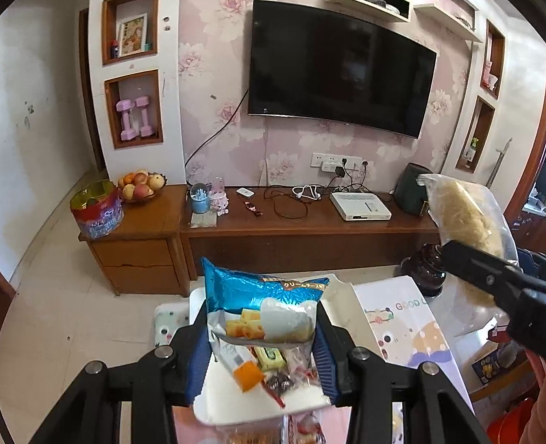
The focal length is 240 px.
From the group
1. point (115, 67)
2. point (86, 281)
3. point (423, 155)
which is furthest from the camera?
point (423, 155)

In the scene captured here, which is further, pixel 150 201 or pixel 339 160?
pixel 339 160

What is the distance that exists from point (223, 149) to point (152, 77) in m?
0.565

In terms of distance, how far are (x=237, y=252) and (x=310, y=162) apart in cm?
68.1

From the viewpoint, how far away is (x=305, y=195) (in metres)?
1.419

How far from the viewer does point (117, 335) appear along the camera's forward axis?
3.120 feet

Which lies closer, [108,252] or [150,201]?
[108,252]

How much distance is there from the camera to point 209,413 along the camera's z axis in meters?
0.299

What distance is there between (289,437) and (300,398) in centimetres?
9.8

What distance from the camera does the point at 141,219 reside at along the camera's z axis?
961 mm

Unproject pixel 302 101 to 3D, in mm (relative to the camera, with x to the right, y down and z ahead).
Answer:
(152, -612, 1112)

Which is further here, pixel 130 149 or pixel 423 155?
pixel 423 155

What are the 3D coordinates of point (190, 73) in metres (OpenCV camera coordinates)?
(-0.387, -0.743, 0.986)

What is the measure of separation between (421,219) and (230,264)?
1.266 metres

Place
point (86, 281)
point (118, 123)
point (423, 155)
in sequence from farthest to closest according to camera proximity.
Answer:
point (423, 155), point (86, 281), point (118, 123)

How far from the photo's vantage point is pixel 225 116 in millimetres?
1166

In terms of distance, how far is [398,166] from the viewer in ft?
4.896

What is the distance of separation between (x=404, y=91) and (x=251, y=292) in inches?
58.71

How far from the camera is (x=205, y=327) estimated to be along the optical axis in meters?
0.092

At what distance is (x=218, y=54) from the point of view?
0.949m

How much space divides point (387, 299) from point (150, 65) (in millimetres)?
1262

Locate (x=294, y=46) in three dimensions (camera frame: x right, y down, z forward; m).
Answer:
(0.113, -0.835, 0.923)

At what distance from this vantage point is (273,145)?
1.314m
